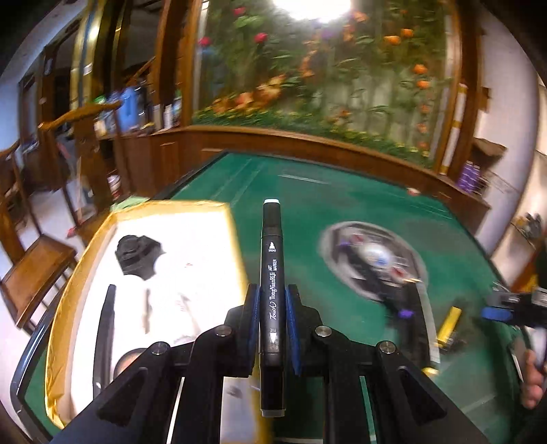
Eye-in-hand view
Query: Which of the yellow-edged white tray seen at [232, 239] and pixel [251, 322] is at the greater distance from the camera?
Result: The yellow-edged white tray seen at [232, 239].
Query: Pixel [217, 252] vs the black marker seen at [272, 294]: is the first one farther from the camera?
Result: Yes.
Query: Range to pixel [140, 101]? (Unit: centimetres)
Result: 114.8 centimetres.
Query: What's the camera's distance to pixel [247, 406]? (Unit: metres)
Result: 0.116 metres.
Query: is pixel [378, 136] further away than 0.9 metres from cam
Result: Yes.
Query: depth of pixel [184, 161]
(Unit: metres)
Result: 1.349 metres.
